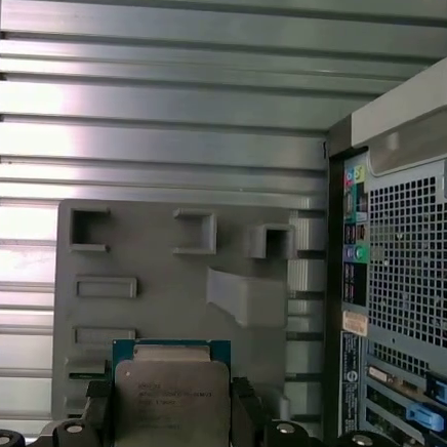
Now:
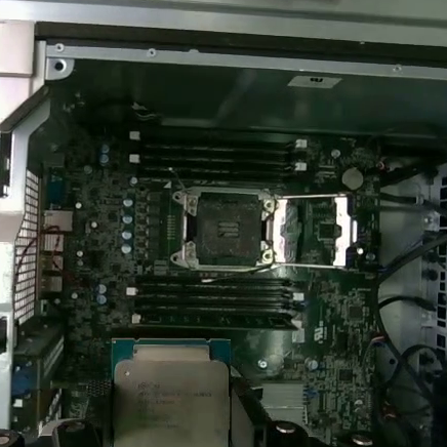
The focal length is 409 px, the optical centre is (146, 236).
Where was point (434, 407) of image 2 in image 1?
out of view
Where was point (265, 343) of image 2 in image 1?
out of view
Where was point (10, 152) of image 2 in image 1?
out of view
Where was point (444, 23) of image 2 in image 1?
out of view
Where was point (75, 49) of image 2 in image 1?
out of view
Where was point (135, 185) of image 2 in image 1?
hidden
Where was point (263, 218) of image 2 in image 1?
out of view
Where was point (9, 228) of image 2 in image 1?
out of view
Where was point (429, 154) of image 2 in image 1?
out of view
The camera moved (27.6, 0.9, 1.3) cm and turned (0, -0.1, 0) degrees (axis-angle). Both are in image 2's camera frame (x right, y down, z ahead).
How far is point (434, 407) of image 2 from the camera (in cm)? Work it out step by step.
Match in image 1: out of view, so can't triangulate
Depth by eye ≈ 33.6 cm
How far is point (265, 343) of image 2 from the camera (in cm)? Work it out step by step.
Match in image 1: out of view, so can't triangulate
Depth by eye ≈ 37.0 cm
